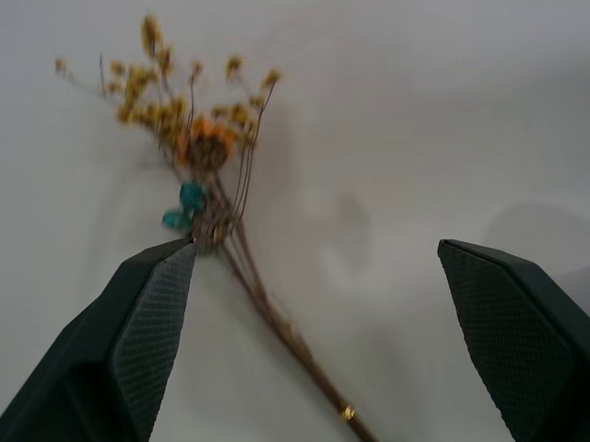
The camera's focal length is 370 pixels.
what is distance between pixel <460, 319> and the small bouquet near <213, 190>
They're about 159 mm apart.

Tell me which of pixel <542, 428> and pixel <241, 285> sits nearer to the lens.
That would be pixel <542, 428>.

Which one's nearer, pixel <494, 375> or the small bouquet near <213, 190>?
Closer: pixel <494, 375>

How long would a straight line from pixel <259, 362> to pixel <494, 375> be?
approx 133 mm

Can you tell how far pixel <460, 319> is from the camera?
The camera is 94 mm from pixel <460, 319>.

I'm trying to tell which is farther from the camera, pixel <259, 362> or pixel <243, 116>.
I'd go with pixel <243, 116>.

